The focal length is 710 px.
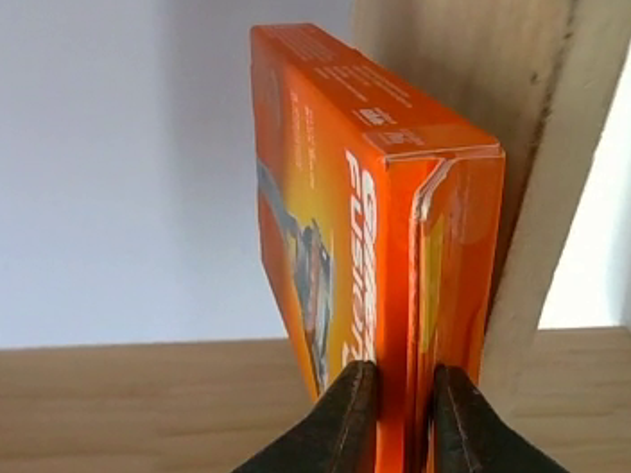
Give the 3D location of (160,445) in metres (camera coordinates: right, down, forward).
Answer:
(-0.073, 0.099, 0.339)

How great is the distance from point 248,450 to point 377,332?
0.742ft

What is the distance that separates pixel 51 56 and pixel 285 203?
0.270 metres

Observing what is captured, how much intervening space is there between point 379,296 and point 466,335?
21 millimetres

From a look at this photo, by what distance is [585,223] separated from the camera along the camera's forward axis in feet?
1.669

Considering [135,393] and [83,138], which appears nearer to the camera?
[135,393]

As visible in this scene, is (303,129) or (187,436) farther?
(187,436)

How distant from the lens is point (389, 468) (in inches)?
5.57

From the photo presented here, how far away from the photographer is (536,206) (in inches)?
5.89

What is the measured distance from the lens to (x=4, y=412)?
354 millimetres

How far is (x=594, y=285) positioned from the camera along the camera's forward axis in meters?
0.493

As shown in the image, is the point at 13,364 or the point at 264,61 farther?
the point at 13,364

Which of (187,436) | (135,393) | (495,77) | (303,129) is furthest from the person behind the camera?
(135,393)

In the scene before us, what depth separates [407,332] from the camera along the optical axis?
0.426 ft

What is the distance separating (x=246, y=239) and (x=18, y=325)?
169 millimetres

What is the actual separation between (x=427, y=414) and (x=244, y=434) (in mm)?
227

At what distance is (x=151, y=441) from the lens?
1.120 ft

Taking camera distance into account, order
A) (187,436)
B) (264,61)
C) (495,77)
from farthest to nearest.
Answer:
(187,436)
(264,61)
(495,77)

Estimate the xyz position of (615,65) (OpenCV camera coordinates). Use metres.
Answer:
(0.059, -0.034, 0.134)

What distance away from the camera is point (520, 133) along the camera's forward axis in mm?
148

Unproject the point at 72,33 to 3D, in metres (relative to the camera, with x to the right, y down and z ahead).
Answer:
(-0.136, -0.115, 0.430)

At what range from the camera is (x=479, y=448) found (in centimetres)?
9.3

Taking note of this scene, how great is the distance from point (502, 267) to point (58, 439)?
0.852ft
